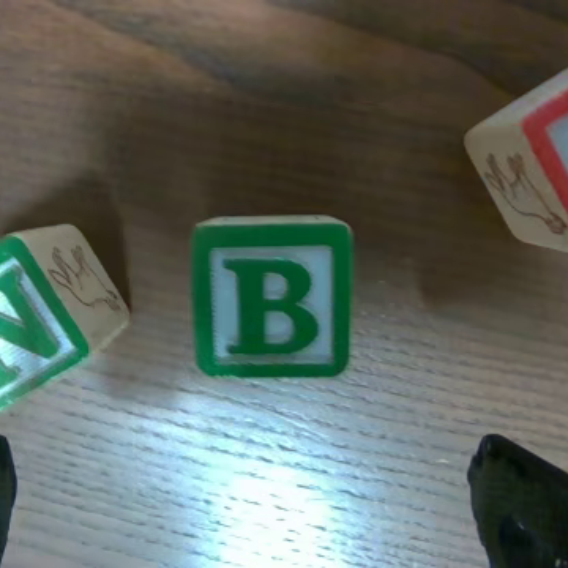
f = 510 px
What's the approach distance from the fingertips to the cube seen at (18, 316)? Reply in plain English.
19 mm forward.
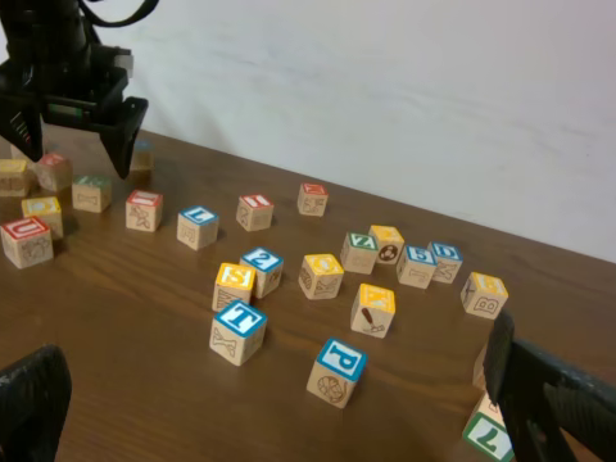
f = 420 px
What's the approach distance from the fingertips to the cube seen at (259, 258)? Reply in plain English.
257 mm forward.
